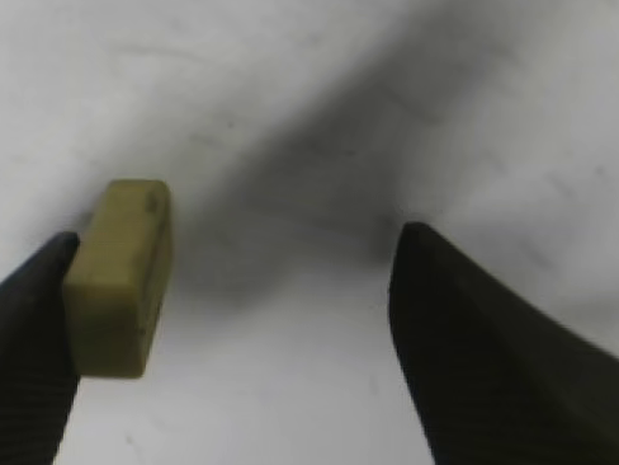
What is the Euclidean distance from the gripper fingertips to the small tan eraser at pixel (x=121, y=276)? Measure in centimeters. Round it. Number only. 3
